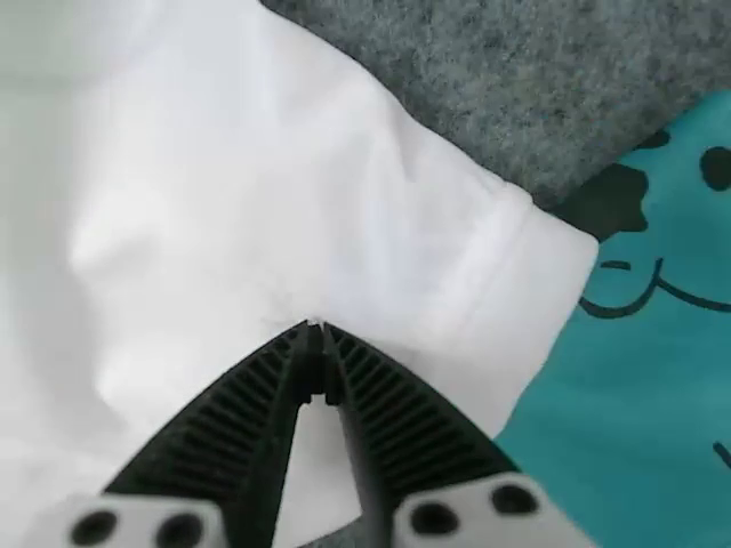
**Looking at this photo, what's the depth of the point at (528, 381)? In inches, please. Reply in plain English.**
From the lens, the point at (528, 381) is about 5.5 in away.

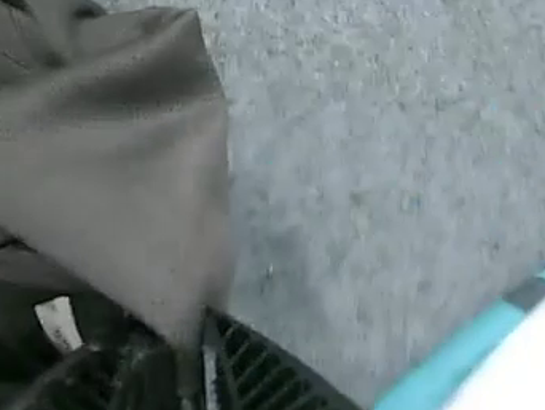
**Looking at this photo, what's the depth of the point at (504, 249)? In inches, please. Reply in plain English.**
From the lens, the point at (504, 249) is about 12.9 in away.

